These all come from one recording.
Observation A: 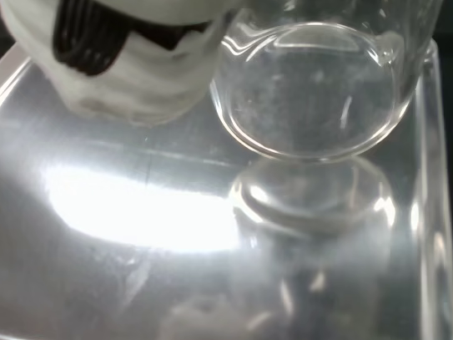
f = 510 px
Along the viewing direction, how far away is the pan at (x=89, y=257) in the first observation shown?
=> Close to 24.0 cm.
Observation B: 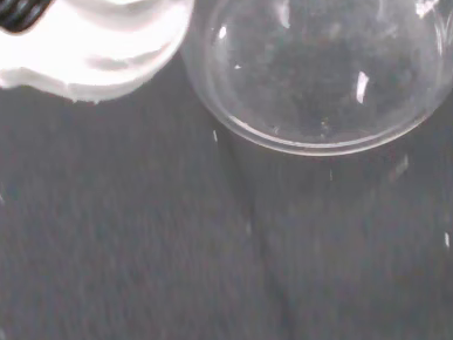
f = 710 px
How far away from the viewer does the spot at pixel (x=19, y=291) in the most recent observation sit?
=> The spot at pixel (x=19, y=291) in the most recent observation sits about 26.7 cm away.
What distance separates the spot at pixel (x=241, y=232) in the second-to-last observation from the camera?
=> Depth: 24.3 cm.
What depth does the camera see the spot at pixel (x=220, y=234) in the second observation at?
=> Looks like 27.4 cm.
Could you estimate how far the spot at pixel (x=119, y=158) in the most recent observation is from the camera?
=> Its depth is about 29.0 cm.
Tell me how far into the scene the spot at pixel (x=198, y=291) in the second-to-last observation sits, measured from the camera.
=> Around 22.3 cm.
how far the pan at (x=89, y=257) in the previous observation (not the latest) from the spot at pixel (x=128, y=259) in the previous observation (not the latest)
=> Best guess: 1.9 cm.
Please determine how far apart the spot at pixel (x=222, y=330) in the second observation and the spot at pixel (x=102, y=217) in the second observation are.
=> They're about 6.5 cm apart.
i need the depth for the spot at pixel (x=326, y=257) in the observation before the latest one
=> About 23.0 cm from the camera.
